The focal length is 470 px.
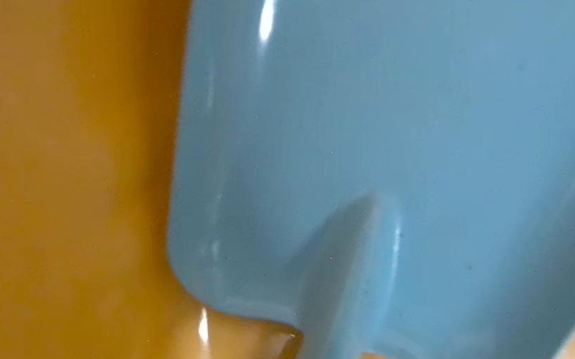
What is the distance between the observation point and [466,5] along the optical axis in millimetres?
82

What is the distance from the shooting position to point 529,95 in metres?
0.09

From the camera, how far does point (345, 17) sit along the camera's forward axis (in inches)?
3.27

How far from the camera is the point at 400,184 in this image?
0.09 meters

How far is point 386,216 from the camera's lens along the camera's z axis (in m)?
0.10

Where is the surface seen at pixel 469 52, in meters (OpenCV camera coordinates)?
(0.030, -0.019, 0.084)

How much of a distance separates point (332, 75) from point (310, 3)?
12 millimetres

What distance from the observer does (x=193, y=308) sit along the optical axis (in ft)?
0.38

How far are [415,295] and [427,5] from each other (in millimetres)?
56

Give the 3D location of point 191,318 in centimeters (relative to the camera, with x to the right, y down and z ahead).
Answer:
(-2.5, 3.3, 11.5)

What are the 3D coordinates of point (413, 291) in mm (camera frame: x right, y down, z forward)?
(28, 24, 104)

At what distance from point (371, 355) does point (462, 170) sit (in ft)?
0.17

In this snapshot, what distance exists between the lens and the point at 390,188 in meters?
0.09

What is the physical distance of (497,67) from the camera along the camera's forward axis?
0.09 m

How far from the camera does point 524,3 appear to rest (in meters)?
0.08
